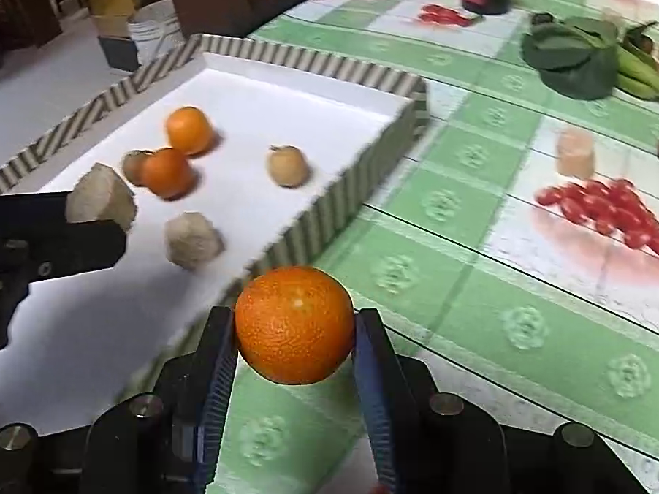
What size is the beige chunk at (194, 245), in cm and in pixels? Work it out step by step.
Actual size ≈ 3.1 cm
Edges: (171, 219), (209, 263)
Size in the image = √((209 - 171)² + (263 - 219)²) = 58 px
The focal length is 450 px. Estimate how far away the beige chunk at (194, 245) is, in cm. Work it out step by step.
Depth = focal length · actual size / size in the image = 450 · 3.1 / 58 = 24.1 cm
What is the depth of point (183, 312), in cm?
21.4
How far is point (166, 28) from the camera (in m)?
1.786
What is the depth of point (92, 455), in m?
0.062
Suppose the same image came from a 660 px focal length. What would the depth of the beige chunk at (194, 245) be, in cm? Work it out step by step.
Depth = focal length · actual size / size in the image = 660 · 3.1 / 58 = 35.3 cm
